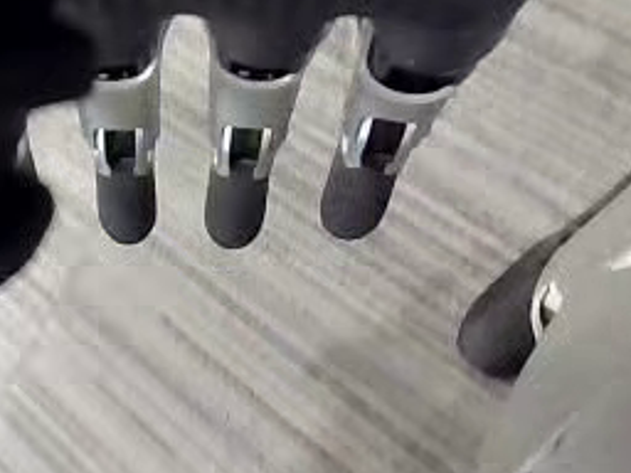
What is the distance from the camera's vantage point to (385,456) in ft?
2.061

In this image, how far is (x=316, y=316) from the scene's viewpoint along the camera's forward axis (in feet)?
2.184

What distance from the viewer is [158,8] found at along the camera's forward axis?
86 millimetres

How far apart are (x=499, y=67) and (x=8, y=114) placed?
2.089 feet

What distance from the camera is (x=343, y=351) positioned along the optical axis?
0.653 metres

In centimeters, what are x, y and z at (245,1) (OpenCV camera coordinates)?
(-0.8, -2.5, 8.8)

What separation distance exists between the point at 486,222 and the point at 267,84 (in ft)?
1.719

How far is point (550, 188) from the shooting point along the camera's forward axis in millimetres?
640

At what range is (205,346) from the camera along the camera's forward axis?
68.8 centimetres

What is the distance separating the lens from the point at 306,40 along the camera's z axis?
0.345 feet

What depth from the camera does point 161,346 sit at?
701mm

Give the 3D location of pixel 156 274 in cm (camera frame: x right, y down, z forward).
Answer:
(-15.0, 3.4, 71.5)

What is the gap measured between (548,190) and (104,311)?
15.55 inches

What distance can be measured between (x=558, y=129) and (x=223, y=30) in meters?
0.576

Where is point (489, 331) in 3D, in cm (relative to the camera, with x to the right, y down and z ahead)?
(12.4, 7.2, 59.5)

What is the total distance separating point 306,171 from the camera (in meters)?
0.690

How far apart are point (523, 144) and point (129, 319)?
1.193ft

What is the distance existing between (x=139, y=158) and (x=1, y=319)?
0.667 meters
